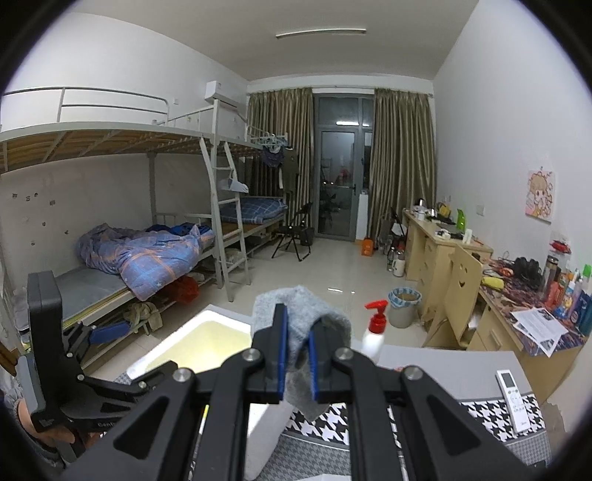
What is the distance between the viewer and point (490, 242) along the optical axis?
1409 millimetres

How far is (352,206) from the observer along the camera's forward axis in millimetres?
3779

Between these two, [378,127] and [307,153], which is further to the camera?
[307,153]

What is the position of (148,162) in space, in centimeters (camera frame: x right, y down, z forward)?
(-169.5, -102.3, 204.4)

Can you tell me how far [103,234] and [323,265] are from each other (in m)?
2.533

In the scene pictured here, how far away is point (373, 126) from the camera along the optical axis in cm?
314.4

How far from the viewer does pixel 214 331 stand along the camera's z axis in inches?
12.77

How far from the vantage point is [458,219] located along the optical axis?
204.6 cm

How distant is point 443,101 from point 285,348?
3.841 metres

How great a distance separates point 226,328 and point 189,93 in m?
3.331

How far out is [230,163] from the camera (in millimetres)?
1986

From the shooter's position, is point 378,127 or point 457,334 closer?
point 457,334

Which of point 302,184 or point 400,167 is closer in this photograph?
point 400,167

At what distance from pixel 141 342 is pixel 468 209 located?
10.740ft

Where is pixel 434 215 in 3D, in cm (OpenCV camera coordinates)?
(173.2, -46.3, 244.2)

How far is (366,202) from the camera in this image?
3.650m

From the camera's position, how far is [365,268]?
285.5cm

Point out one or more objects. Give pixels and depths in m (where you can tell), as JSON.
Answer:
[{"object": "grey sock", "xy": [299, 306], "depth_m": 0.113}, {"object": "box", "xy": [197, 339], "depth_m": 0.302}, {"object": "remote", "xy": [513, 397]}]
